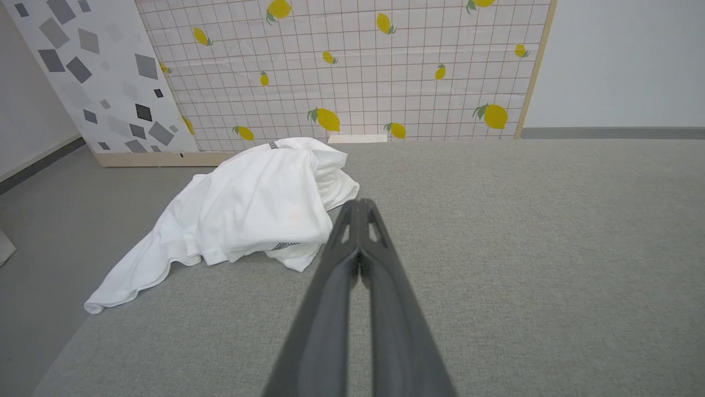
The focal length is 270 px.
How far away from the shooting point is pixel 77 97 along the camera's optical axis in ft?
3.278

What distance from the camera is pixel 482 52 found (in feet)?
2.601

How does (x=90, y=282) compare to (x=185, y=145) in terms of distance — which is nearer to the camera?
(x=90, y=282)

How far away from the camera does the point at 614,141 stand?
0.427 meters

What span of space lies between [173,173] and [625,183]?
1.385m

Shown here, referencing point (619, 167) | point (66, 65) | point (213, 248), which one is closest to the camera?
point (213, 248)

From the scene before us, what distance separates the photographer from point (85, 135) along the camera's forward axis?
1.105 metres

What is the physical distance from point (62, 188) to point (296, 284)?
1541 millimetres

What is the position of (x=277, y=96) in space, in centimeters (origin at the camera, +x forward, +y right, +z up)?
(93.2, -26.0, 32.1)

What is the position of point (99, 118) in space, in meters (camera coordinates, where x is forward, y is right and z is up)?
(1.048, -1.026, 0.284)

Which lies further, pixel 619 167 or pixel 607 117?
pixel 607 117

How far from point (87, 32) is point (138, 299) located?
1.098 m

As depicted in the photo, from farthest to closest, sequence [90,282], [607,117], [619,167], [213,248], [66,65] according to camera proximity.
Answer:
[607,117], [66,65], [90,282], [619,167], [213,248]

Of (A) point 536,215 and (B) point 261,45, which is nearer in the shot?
(A) point 536,215

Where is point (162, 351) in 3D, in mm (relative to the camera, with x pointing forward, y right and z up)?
(215, -158, -136)

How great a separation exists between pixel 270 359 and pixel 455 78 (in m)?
0.890

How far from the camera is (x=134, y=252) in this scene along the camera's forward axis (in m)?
0.305

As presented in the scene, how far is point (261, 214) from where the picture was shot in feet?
0.842

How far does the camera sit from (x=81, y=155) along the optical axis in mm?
1402

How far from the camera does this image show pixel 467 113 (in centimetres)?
90.6

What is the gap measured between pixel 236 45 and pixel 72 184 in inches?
41.64

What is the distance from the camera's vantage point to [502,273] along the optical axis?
0.238 m

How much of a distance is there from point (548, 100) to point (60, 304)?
172.5 cm
